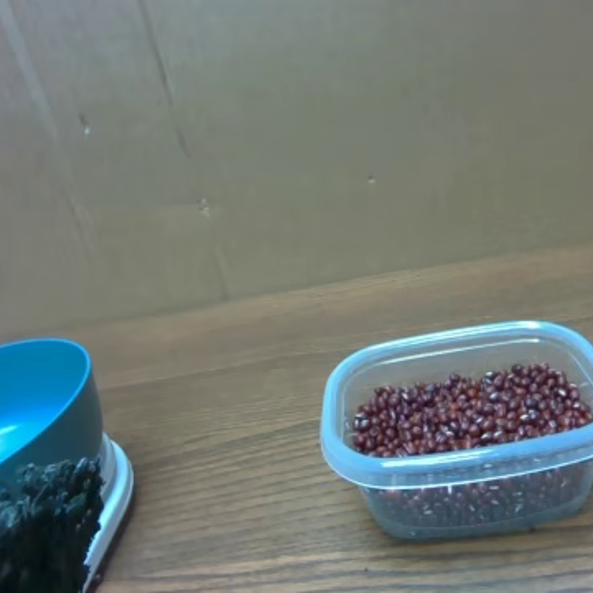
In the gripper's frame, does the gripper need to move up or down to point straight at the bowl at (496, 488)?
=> Down.
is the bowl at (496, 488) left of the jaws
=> no
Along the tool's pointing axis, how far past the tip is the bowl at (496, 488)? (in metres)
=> 0.13 m.
